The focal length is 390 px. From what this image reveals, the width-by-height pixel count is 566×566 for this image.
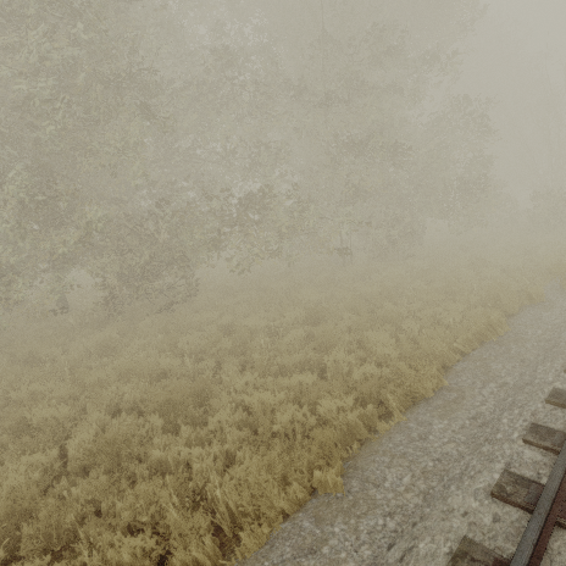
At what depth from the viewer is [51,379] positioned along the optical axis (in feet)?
28.7

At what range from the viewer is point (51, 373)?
874 centimetres

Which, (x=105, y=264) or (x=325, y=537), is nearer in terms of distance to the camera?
(x=325, y=537)

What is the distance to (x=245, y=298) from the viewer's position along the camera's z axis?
42.9 ft

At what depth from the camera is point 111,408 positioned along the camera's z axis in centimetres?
768

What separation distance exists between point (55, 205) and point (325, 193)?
889 cm

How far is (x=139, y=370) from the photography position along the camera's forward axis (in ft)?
27.2

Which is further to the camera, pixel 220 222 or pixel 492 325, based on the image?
pixel 220 222

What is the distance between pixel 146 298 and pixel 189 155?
5.51 m

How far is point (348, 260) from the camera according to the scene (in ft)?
55.9

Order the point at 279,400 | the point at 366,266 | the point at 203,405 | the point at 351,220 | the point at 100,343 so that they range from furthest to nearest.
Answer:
1. the point at 366,266
2. the point at 351,220
3. the point at 100,343
4. the point at 203,405
5. the point at 279,400

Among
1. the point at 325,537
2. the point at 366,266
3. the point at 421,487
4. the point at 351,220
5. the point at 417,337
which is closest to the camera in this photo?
the point at 325,537

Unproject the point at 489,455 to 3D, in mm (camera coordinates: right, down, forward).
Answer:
(2338, 1938, 4249)

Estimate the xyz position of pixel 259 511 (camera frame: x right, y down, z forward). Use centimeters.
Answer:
(-25, 263, 466)

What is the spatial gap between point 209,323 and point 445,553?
8.74 meters

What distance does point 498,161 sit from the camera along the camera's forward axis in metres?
32.6

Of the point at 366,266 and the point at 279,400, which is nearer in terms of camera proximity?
the point at 279,400

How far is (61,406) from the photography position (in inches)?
284

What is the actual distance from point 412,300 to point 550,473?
7781 mm

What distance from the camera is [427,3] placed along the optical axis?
1573 centimetres

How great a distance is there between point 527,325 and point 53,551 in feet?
28.1

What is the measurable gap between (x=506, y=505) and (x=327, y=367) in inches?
166

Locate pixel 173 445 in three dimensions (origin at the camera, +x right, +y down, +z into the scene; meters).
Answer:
(-1.58, 2.41, 6.11)
